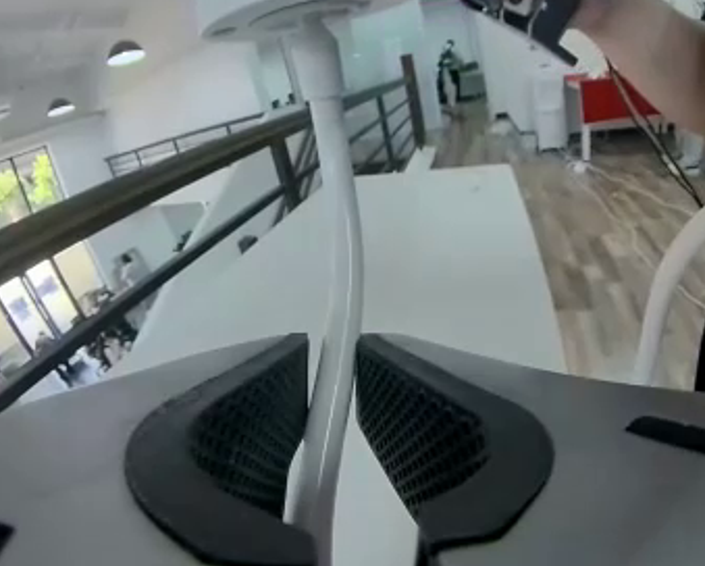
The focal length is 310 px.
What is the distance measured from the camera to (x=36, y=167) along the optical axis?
4487mm

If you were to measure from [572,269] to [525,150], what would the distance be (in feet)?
7.722

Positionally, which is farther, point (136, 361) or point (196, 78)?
point (196, 78)

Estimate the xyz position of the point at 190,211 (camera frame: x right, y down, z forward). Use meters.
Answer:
(-3.583, -1.430, 6.309)

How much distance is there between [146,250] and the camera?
685.7cm

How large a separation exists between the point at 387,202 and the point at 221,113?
5.311 m

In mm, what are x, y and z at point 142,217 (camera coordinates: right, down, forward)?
(-4990, -1294, 6490)

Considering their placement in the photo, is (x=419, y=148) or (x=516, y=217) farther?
(x=419, y=148)

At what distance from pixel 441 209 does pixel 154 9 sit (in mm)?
6516

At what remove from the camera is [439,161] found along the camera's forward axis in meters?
3.687

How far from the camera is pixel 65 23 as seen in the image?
266.0 cm

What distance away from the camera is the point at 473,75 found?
535.3 cm

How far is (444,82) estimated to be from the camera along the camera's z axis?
18.274ft

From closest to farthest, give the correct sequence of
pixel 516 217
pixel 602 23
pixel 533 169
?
pixel 602 23 → pixel 516 217 → pixel 533 169

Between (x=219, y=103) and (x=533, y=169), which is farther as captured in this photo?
(x=219, y=103)

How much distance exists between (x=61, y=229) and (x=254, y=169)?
2.781m

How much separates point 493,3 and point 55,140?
26.939ft

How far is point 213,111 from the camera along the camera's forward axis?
15.510 ft

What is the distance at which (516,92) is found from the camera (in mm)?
3728

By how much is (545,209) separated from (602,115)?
4.530 feet

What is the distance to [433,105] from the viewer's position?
5.065 meters

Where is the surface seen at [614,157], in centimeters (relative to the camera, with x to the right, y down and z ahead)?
(274.0, -108.3, 256.7)

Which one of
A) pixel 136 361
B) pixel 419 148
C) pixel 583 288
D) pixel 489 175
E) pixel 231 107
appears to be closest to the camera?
pixel 136 361
